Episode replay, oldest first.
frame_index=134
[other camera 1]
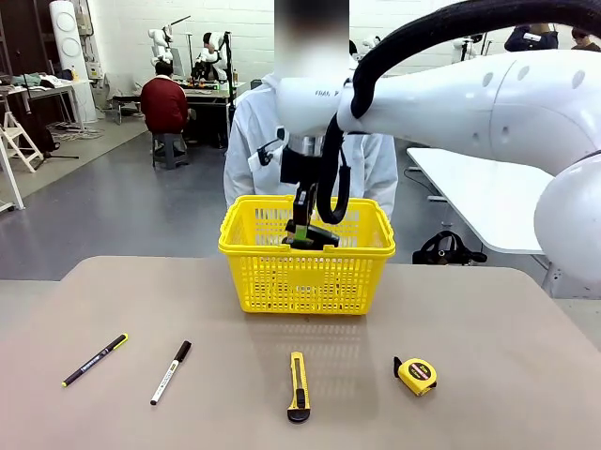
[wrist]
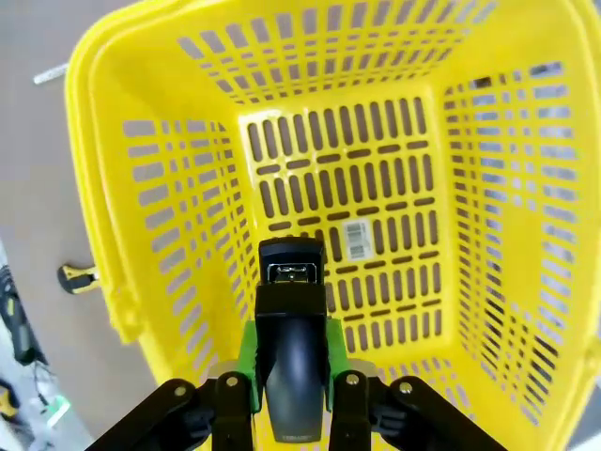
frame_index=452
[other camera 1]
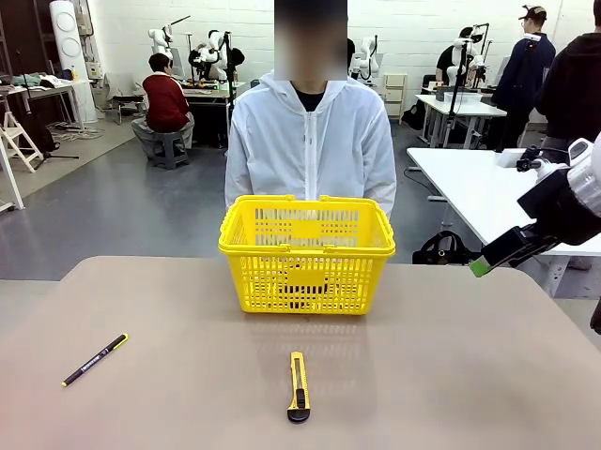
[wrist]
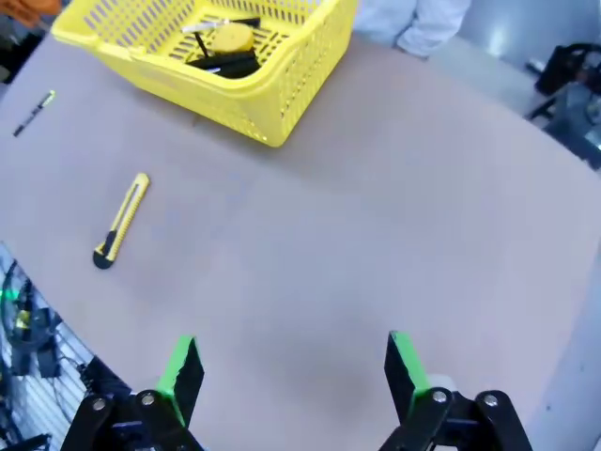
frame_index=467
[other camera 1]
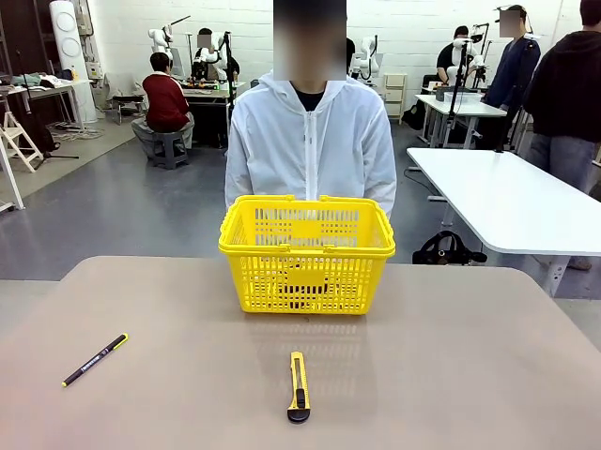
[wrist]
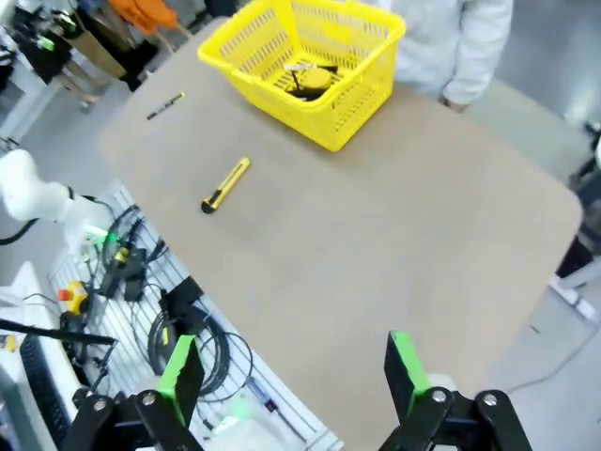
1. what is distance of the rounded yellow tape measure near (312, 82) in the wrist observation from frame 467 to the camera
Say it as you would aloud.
Sixty-seven centimetres.
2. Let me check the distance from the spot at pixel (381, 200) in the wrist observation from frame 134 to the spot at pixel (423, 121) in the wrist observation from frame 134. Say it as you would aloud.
Seven centimetres.
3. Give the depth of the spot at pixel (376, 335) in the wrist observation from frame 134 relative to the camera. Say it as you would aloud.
Twenty-nine centimetres.
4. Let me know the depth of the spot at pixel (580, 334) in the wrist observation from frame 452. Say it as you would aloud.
Thirty centimetres.
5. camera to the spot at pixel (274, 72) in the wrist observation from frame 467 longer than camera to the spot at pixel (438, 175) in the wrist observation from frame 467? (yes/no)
Yes.
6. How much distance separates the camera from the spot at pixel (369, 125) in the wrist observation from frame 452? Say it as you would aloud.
Forty-one centimetres.
